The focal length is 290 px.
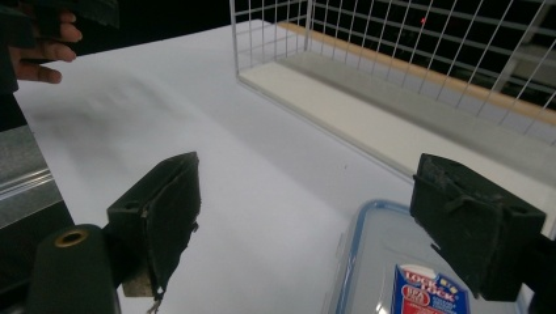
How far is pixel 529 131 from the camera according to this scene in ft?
1.134

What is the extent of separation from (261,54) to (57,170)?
36.9 centimetres

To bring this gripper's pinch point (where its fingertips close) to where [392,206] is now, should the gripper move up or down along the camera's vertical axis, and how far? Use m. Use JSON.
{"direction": "down", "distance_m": 0.027}

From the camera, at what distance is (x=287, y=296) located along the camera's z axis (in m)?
0.196

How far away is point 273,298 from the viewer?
19.4 centimetres

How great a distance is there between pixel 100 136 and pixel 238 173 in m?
0.172

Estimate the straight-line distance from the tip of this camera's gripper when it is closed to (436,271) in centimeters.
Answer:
10.9

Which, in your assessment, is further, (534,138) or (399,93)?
(399,93)

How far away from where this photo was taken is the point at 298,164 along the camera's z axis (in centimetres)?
30.1

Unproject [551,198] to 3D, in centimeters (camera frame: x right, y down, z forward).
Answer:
(24.6, 3.7, 25.5)

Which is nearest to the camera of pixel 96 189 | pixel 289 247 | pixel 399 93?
pixel 289 247

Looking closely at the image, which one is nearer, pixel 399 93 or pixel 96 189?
pixel 96 189

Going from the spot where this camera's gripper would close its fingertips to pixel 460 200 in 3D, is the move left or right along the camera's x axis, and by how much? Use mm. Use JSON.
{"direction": "right", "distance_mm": 38}

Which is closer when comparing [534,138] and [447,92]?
[534,138]

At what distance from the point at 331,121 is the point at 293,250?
6.87 inches

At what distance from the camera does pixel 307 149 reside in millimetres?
319

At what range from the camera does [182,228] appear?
0.257ft

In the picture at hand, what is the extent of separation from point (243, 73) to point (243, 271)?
30.7 cm

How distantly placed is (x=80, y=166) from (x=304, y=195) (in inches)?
8.89

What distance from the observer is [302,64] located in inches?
18.29

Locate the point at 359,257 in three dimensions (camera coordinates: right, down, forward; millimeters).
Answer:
(48, 59, 166)

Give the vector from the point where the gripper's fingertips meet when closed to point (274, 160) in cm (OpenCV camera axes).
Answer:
(-1.2, -0.3, 19.2)

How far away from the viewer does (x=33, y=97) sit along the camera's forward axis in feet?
1.254

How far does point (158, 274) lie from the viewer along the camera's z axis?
0.064 meters

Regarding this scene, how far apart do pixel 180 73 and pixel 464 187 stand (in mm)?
456

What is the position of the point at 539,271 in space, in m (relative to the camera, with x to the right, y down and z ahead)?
(0.054, 0.024, 0.059)

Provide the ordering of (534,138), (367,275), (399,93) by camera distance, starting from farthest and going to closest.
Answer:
(399,93), (534,138), (367,275)
